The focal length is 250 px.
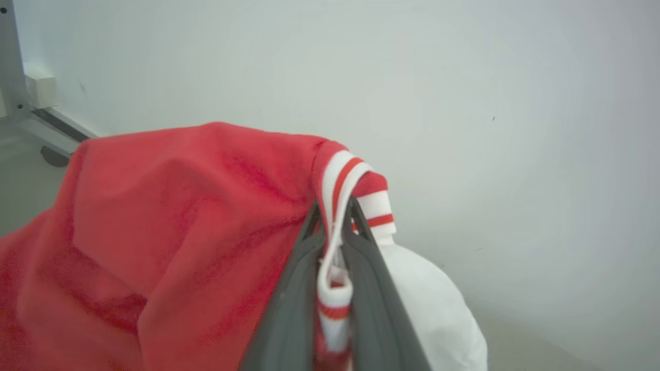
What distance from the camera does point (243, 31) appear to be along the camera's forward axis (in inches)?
17.42

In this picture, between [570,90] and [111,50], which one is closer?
[570,90]

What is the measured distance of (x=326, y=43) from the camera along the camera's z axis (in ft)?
1.40

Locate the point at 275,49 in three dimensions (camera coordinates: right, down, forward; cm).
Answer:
(-9.4, -23.0, 44.7)

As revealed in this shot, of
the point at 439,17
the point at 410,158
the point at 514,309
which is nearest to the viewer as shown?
the point at 439,17

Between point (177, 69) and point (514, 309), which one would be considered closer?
point (177, 69)

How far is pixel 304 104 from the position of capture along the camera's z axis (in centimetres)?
48.2

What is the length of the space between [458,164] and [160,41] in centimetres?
62.1

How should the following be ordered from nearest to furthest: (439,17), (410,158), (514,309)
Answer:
(439,17), (410,158), (514,309)

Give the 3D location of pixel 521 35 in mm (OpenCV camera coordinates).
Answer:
(292, -216, 367)

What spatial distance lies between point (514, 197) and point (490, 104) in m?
0.20

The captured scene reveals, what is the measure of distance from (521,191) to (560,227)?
124mm

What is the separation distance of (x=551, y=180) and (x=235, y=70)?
627 millimetres

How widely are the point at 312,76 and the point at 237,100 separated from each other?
0.17m

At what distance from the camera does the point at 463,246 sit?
0.56 meters

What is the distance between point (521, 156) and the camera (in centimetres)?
44.6

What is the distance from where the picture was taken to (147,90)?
1.756 feet

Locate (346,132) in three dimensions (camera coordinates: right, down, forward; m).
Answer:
(0.035, -0.090, 0.491)

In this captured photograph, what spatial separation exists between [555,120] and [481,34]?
0.638ft

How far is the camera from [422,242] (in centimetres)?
57.7

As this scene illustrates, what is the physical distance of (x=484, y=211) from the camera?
20.03 inches

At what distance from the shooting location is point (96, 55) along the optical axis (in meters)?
0.51
